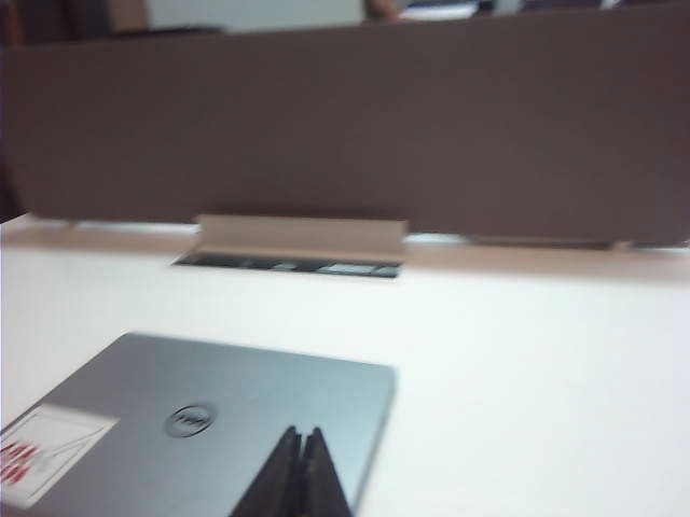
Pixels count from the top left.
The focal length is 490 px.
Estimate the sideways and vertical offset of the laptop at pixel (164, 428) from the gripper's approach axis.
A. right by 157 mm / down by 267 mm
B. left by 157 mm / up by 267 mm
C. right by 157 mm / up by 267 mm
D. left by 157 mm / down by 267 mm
D.
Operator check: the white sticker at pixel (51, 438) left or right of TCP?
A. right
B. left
B.
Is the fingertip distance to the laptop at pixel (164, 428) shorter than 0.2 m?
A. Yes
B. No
B.
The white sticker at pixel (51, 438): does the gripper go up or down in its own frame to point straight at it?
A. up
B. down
B.
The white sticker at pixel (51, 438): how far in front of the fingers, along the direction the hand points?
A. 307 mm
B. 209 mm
B.
